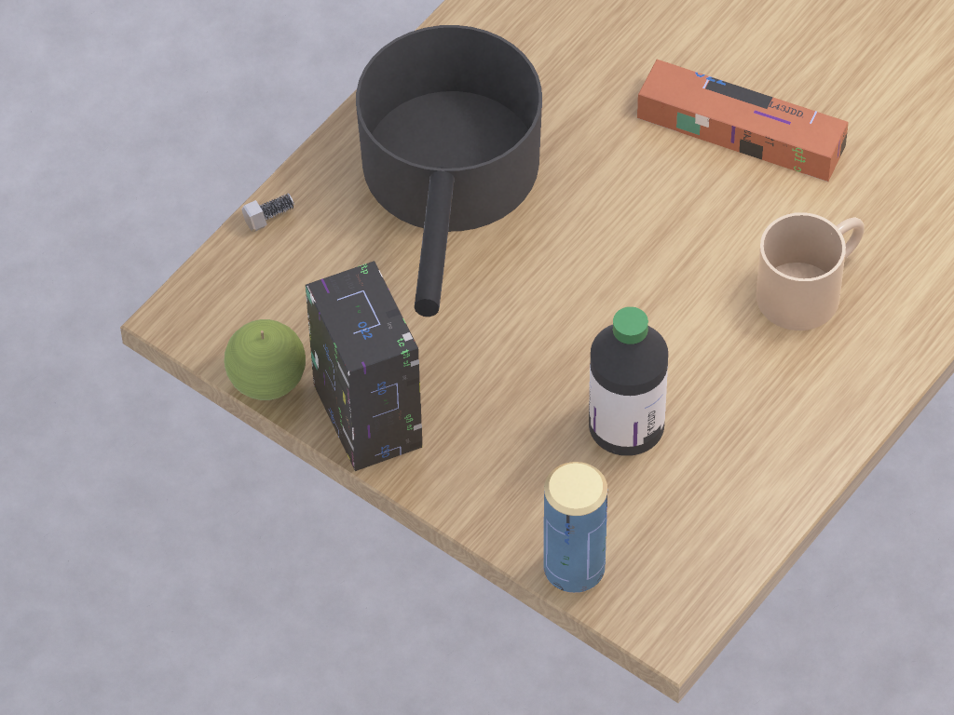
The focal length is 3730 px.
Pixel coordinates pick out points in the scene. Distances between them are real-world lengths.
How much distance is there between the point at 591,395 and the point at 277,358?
0.278 meters

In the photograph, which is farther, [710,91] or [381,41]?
[381,41]

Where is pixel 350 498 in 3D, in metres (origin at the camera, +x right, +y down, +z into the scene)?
(-0.146, 0.164, 4.323)

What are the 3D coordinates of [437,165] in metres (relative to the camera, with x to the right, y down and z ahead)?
(-0.037, -0.179, 3.465)

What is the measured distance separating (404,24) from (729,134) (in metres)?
1.325

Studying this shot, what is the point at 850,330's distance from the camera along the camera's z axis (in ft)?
11.018

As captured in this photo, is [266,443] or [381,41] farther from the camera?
[381,41]

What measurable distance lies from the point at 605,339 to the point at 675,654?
0.907 feet

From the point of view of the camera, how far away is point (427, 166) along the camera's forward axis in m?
3.464

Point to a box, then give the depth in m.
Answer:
(364, 365), 3.154 m

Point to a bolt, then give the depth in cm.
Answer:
[265, 211], 342.1 cm

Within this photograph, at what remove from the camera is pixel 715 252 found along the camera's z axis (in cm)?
340.9

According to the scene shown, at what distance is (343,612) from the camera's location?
4.236 meters

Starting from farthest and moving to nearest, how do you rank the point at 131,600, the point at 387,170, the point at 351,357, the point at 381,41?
the point at 381,41 → the point at 131,600 → the point at 387,170 → the point at 351,357

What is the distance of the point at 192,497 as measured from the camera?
4326 mm

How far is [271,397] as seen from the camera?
3297 mm

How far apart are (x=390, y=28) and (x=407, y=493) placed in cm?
155.3

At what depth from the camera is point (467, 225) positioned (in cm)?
342.1

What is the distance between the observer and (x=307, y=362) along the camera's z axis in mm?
3345
